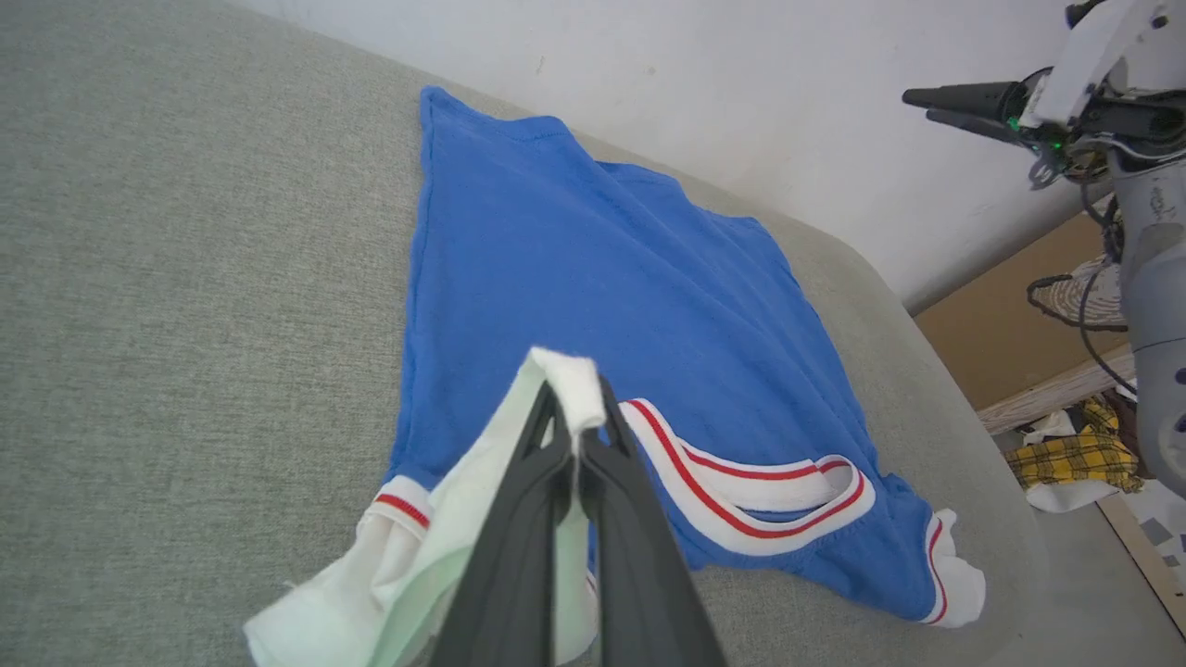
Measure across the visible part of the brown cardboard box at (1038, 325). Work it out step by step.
Actual size ≈ 23.2 cm
Edge pixels: (1000, 264), (1067, 371)
Size in pixels = √((1067 − 1000)² + (371 − 264)²) = 126 px
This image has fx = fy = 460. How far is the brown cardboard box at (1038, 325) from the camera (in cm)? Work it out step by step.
Depth = focal length × actual size ÷ size in pixels = 460 × 23.2 ÷ 126 = 84.7 cm
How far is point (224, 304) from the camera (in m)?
0.178
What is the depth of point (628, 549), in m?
0.064
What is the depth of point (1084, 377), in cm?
79.1
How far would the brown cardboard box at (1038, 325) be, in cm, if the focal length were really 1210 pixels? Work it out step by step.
Depth = focal length × actual size ÷ size in pixels = 1210 × 23.2 ÷ 126 = 222.8 cm
